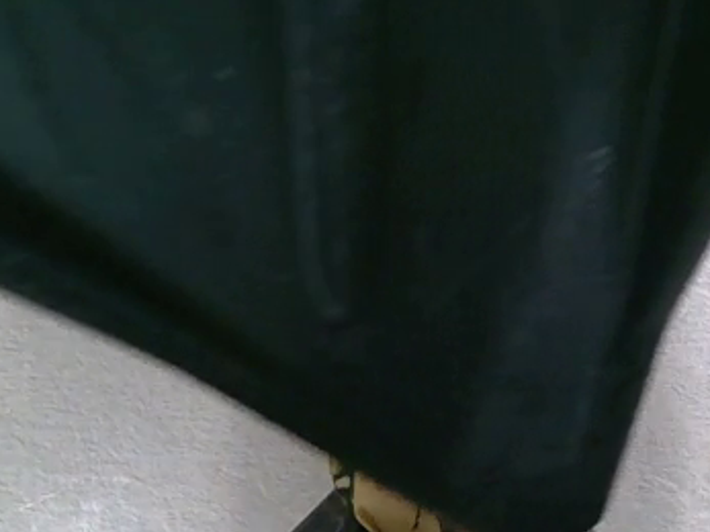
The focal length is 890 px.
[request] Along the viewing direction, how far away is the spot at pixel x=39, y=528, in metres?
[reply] approx. 0.159 m
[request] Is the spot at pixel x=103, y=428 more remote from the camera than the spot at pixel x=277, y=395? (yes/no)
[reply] yes
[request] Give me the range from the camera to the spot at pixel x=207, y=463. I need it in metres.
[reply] approx. 0.156 m
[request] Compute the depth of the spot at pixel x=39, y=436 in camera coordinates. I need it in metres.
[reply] approx. 0.159 m
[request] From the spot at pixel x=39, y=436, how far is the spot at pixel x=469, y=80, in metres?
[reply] approx. 0.126 m
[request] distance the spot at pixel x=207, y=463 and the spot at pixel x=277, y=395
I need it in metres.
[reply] approx. 0.094 m
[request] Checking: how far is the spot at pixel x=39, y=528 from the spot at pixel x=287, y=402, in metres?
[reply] approx. 0.109 m
